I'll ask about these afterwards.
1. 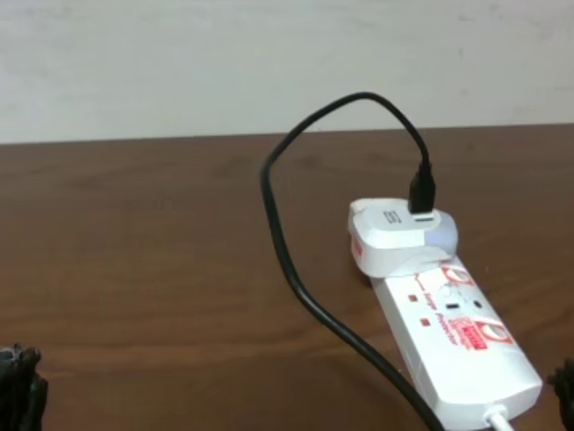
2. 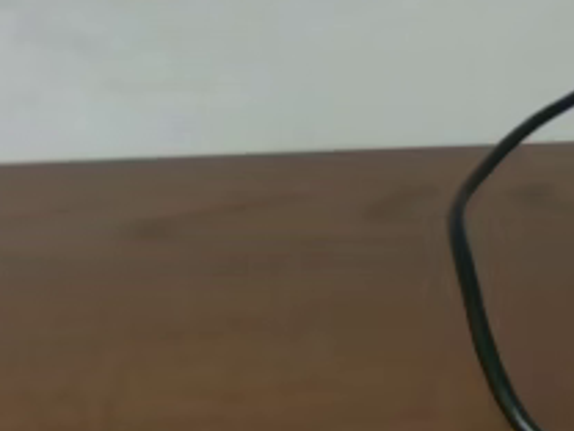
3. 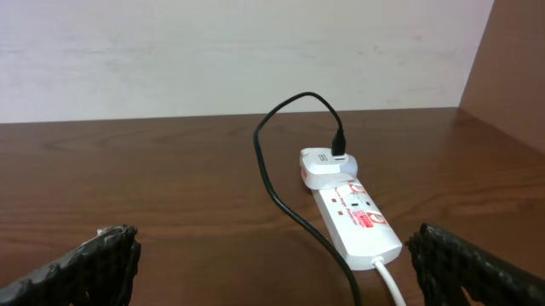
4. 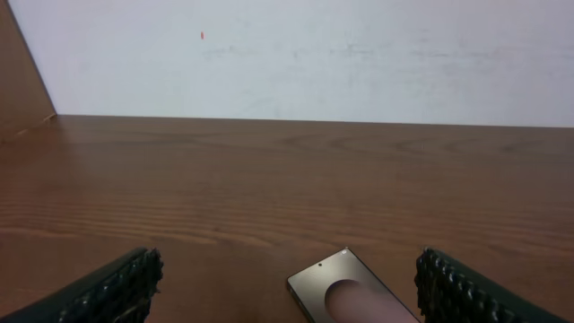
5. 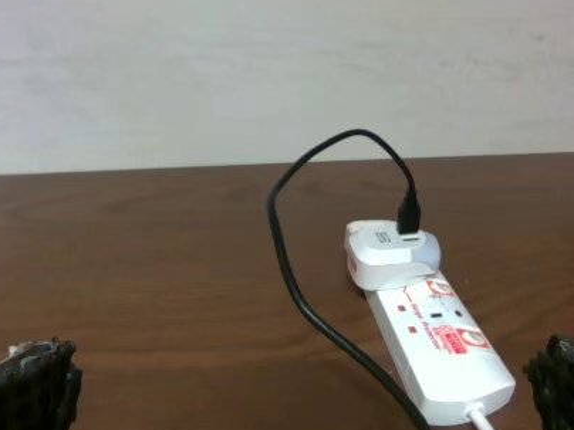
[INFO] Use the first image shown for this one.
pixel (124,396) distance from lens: 29 centimetres
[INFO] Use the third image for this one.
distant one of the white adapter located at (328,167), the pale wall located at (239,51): the pale wall
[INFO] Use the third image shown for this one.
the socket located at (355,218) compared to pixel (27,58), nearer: the socket located at (355,218)
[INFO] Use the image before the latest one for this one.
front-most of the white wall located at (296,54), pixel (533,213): pixel (533,213)
